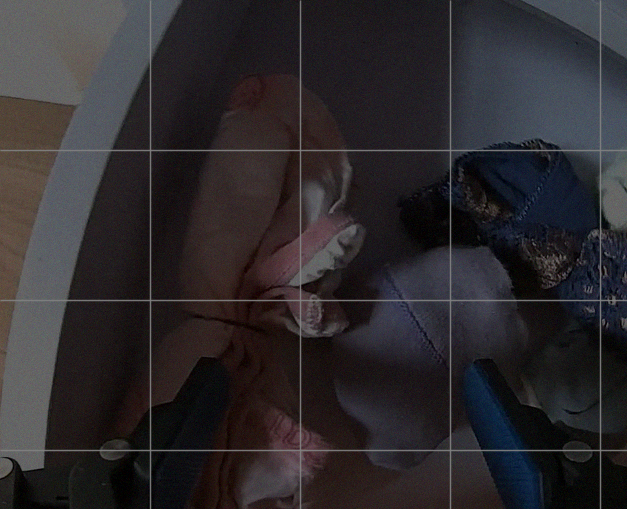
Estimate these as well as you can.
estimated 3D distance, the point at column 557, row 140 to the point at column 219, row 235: 20.9 centimeters.
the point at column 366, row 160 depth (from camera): 21.5 centimeters.
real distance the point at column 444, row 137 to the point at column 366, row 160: 4.9 centimeters.
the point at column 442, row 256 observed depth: 17.4 centimeters.
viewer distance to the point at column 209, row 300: 15.5 centimeters.
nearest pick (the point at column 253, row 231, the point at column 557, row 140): The point at column 253, row 231.
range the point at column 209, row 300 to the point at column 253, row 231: 3.0 centimeters.
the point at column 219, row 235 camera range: 15.6 centimeters.
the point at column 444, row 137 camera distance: 22.1 centimeters.
